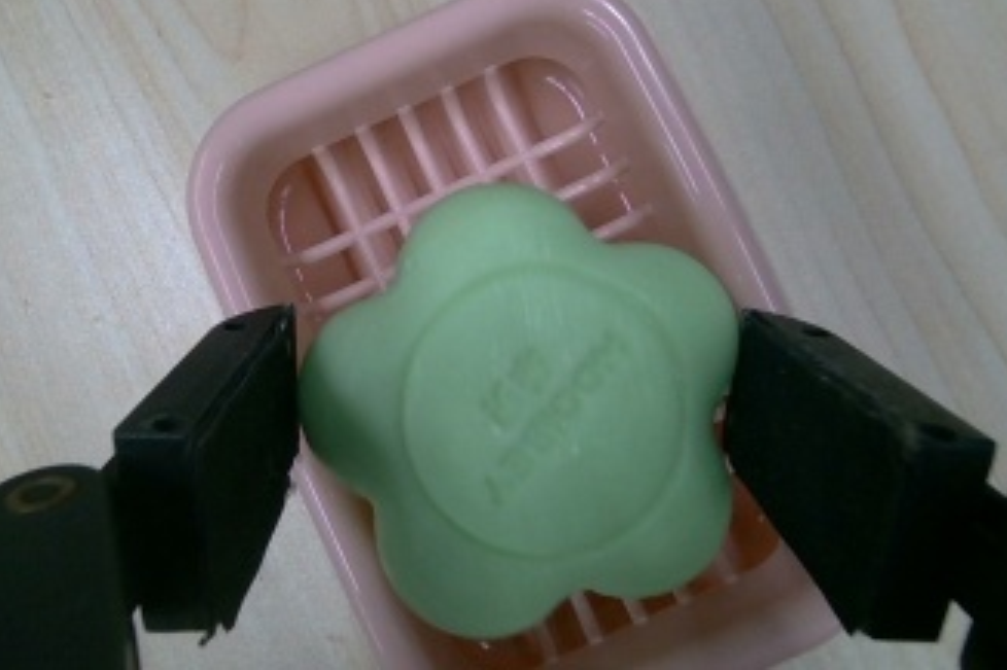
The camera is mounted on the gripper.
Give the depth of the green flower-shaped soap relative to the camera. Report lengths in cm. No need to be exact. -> 9cm
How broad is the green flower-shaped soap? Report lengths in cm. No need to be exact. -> 6cm
